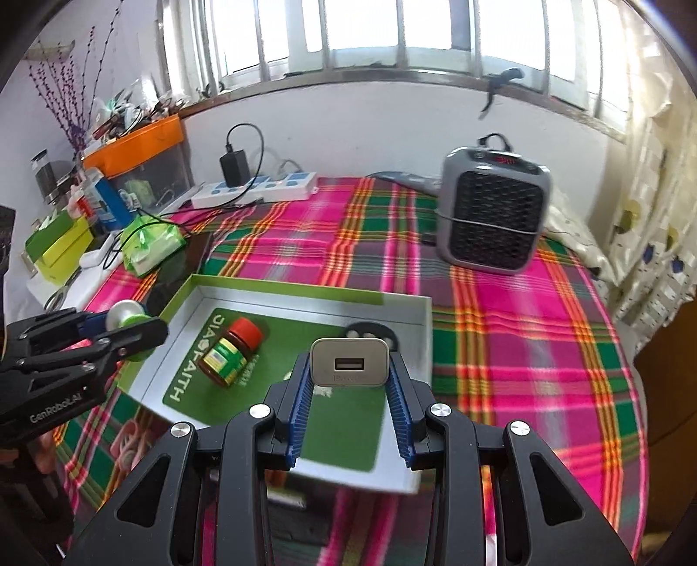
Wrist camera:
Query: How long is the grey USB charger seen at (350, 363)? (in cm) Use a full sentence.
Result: The actual length of the grey USB charger seen at (350, 363) is close to 3.3cm.
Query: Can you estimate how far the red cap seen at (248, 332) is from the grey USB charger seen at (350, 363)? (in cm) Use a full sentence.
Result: A straight line from the grey USB charger seen at (350, 363) to the red cap seen at (248, 332) would be 13.1cm long.
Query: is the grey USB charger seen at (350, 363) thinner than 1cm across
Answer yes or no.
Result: no
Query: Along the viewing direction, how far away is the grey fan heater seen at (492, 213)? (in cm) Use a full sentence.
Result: From the lens, the grey fan heater seen at (492, 213) is about 22.4cm away.
